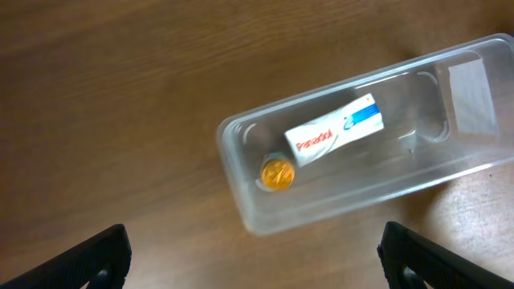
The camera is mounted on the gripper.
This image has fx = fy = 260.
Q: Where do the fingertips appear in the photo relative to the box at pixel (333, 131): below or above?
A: The fingertips appear below the box at pixel (333, 131) in the photo.
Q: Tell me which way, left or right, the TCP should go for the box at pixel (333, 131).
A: Right, as far as I can tell.
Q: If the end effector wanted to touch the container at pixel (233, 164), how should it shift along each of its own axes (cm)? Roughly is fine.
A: Move the gripper 3 cm to the left, 11 cm down and 25 cm forward.
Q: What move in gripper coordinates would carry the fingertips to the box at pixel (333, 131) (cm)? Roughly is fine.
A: Using the gripper's own axes, the move from the fingertips to the box at pixel (333, 131) is 9 cm to the right, 6 cm down and 23 cm forward.
